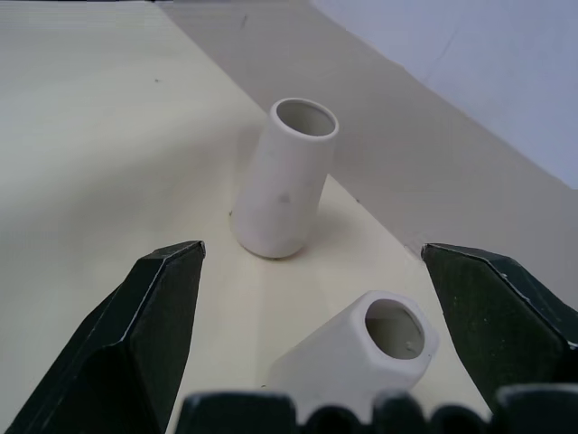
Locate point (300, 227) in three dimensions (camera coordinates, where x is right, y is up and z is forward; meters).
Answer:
(0.015, -0.010, 0.343)

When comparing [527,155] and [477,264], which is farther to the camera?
[527,155]

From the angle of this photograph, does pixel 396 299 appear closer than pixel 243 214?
Yes

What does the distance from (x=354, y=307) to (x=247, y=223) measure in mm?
171

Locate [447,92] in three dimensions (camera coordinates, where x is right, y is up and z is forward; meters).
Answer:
(0.311, 0.237, 0.675)

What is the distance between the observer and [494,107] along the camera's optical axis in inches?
24.56

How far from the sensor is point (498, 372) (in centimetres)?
7.2

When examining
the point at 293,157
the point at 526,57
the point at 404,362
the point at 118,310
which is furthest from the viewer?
the point at 526,57

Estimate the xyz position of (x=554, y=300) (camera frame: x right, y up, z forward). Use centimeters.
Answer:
(5.0, -1.6, 6.6)

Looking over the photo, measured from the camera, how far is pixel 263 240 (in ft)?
1.106

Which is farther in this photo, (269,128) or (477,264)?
(269,128)

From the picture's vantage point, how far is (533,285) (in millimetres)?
69

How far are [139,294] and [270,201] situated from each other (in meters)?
0.241

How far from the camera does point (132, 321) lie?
0.200ft

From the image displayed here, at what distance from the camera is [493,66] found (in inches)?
23.70

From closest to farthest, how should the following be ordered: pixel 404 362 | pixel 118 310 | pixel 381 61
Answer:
pixel 118 310 < pixel 404 362 < pixel 381 61

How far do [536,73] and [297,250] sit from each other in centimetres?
50.5

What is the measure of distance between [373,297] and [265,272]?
18.8 cm

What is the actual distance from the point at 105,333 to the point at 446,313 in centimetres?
8.0

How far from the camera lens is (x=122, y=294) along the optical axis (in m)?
0.067

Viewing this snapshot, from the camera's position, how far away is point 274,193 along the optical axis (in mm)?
299

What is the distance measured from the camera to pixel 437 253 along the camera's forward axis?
9.7 cm
